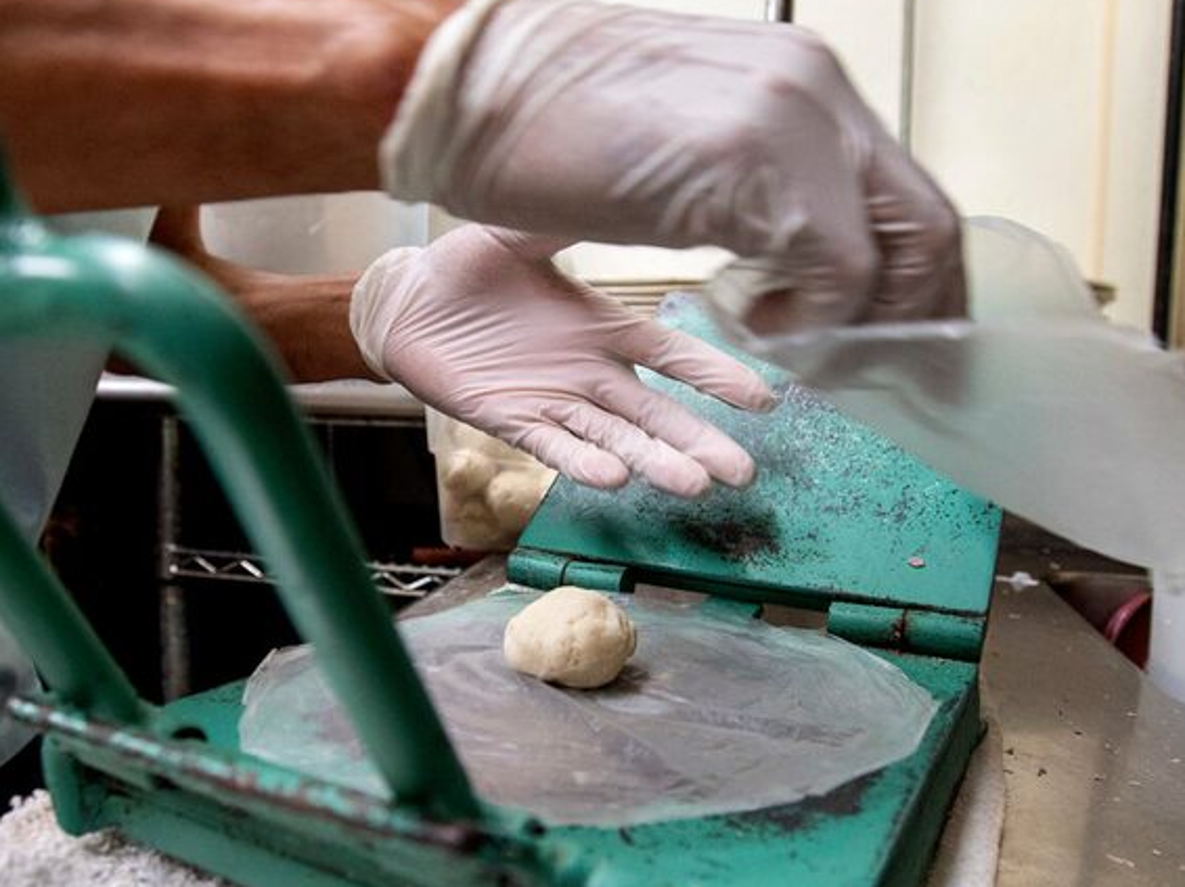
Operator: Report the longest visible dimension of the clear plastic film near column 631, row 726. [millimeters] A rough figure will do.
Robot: 208
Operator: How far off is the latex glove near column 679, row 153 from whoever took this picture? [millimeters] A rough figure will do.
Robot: 303
